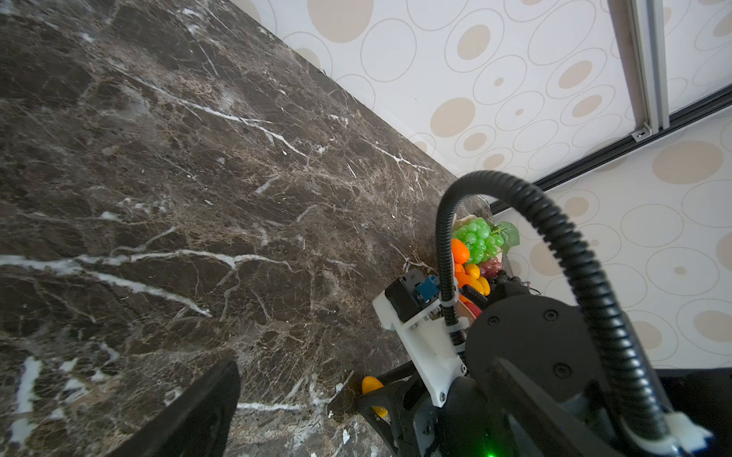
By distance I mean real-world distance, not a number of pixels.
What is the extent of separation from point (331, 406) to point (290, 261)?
14.0cm

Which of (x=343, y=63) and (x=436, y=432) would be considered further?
(x=343, y=63)

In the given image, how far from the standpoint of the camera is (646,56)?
48.5 cm

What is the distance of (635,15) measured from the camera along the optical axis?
1.408ft

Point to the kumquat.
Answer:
(370, 385)

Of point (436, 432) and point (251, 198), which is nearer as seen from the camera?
point (436, 432)

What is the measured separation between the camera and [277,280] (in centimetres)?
26.1

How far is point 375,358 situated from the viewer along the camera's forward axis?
1.002 ft

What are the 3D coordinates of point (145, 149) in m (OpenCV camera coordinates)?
(-0.192, -0.065, 0.224)

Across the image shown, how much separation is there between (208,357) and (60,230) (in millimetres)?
127

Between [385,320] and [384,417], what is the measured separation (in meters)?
0.111

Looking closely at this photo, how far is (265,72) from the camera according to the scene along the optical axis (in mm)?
370

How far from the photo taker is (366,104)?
21.78 inches

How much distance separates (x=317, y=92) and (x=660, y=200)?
86.0cm

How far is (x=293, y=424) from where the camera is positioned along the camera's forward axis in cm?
22.0

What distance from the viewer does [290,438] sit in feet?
0.704

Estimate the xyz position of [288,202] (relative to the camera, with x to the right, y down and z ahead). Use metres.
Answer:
(-0.090, -0.029, 0.307)

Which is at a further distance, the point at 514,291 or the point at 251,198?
the point at 251,198
